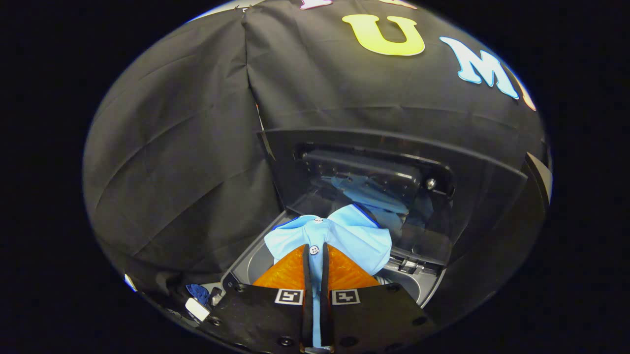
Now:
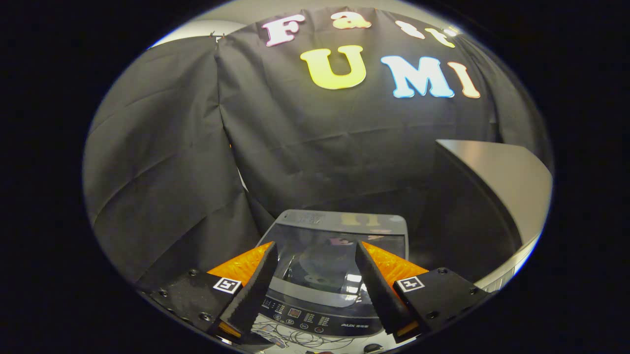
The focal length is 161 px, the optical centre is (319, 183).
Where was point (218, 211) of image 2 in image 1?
[236, 177]
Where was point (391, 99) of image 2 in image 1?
[455, 79]
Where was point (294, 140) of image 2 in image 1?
[333, 105]
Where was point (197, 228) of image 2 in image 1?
[211, 194]
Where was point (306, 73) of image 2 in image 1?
[351, 35]
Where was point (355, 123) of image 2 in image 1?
[409, 95]
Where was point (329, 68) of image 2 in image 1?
[379, 33]
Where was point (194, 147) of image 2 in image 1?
[213, 108]
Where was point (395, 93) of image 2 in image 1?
[460, 74]
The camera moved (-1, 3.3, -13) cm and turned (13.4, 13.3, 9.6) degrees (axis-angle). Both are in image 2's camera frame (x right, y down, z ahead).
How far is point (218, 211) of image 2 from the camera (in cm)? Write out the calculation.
In image 1: (236, 177)
Lens distortion: too large to triangulate
Depth ≈ 67.8 cm
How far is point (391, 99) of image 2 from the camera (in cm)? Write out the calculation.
In image 1: (455, 79)
Lens distortion: too large to triangulate
Depth ≈ 64.1 cm
